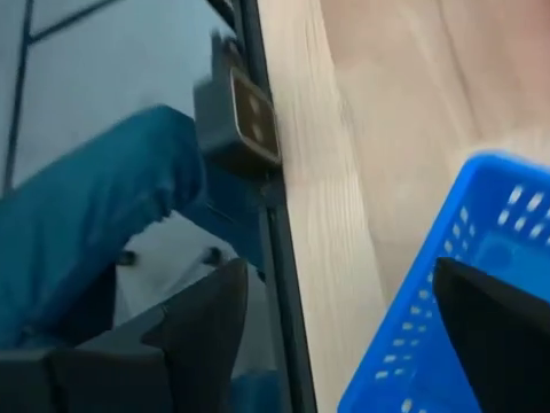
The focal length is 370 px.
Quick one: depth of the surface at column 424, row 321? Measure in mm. I'd say 159 millimetres.
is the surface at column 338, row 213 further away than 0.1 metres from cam yes
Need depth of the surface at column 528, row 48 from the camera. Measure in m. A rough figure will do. Depth: 0.19 metres.
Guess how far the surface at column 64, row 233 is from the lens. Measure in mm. Maybe 362 millimetres.
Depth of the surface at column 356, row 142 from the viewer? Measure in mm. Depth: 223 millimetres.
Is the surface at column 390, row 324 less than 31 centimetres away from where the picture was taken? yes
